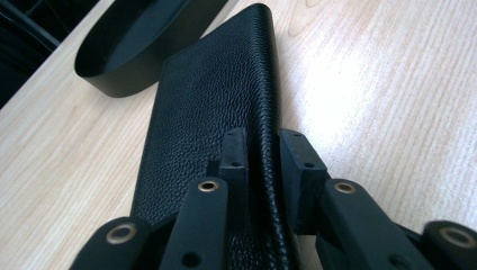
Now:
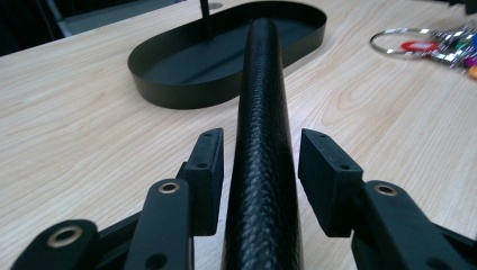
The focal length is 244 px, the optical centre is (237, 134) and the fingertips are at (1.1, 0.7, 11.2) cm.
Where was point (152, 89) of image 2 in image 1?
[112, 80]
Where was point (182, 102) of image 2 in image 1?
[142, 79]
